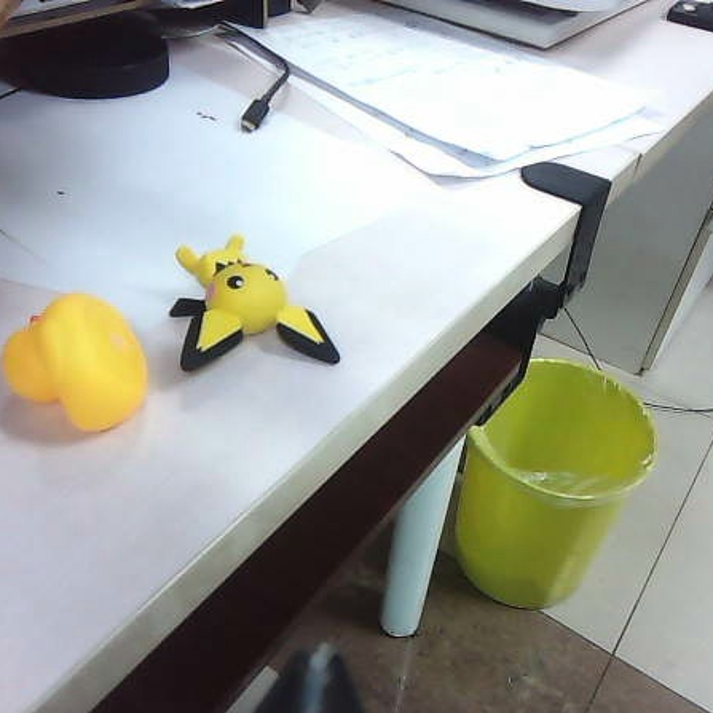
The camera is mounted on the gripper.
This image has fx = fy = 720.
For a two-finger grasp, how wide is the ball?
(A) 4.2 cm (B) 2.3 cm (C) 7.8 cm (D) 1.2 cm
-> A
